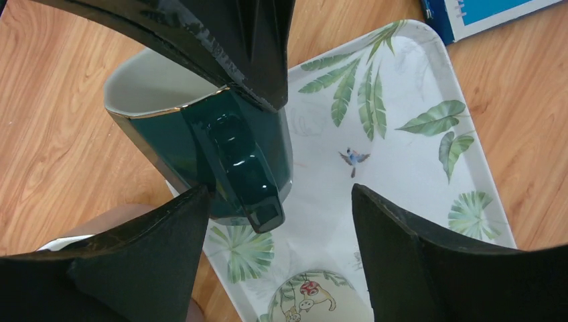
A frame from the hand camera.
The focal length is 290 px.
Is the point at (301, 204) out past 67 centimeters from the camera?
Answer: No
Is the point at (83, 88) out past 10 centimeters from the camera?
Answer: Yes
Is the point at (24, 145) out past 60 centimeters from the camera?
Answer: No
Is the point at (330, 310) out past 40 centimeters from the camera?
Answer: No
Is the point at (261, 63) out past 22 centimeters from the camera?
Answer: No
